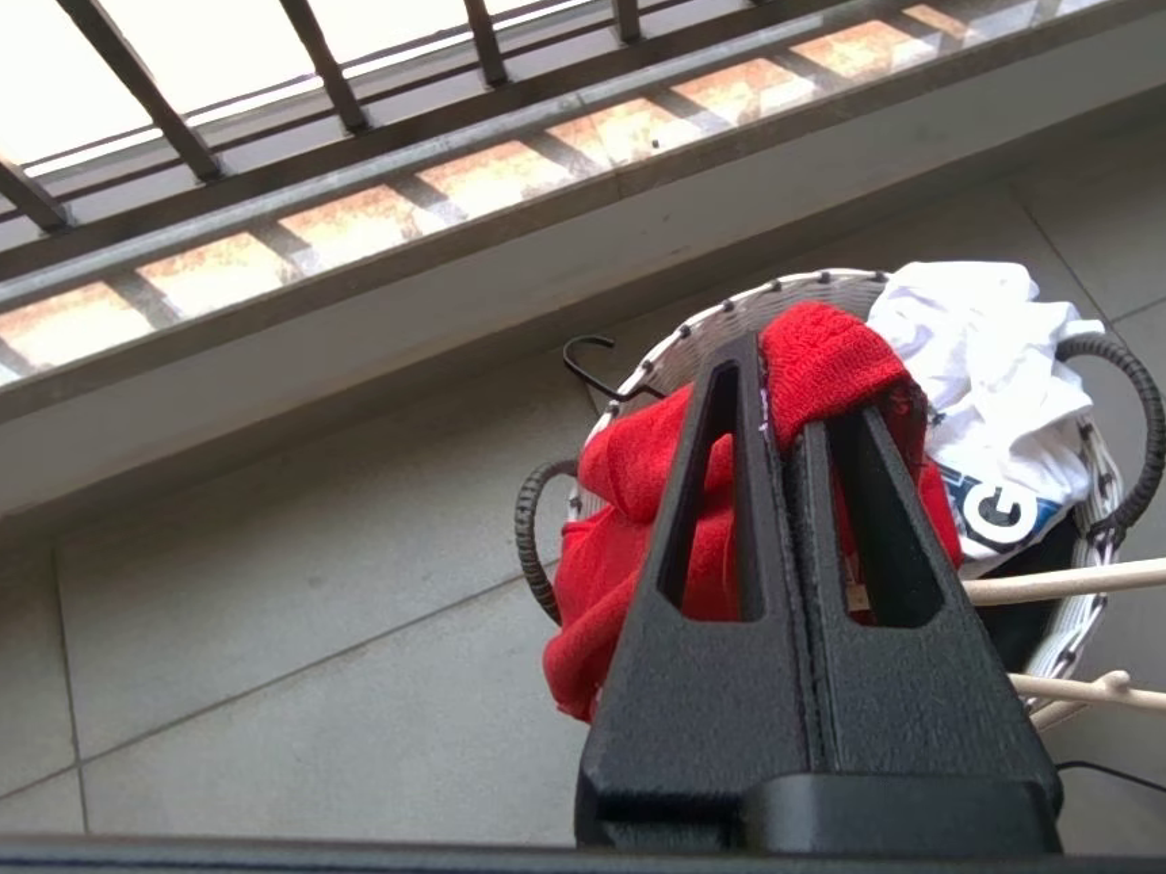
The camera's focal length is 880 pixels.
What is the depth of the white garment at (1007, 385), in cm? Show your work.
Real span: about 19.6 cm
Edge pixels: (961, 262), (1058, 521)
Span in the image = sqrt((1058 - 961)^2 + (521 - 262)^2) = 277 px
Depth = focal length * real span / span in the image = 880 * 19.6 / 277 = 62.3 cm
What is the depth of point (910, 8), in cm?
87.0
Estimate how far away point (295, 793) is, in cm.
83.6
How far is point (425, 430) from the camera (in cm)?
98.8
